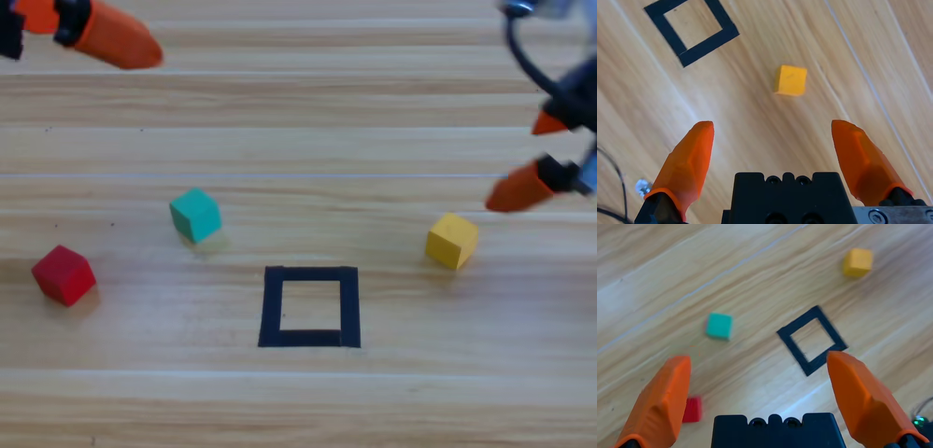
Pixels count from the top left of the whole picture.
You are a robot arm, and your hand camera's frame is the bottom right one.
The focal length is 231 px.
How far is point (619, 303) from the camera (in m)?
0.440
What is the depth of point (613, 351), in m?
0.427
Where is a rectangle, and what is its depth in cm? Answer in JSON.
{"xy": [794, 352], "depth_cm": 43.7}
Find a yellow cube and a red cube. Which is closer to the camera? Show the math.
Yellow cube: pixel (856, 263), depth ≈ 42.5 cm
Red cube: pixel (691, 410), depth ≈ 38.4 cm
Comparison: 38.4 < 42.5
Closer: red cube
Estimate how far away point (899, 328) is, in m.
0.451
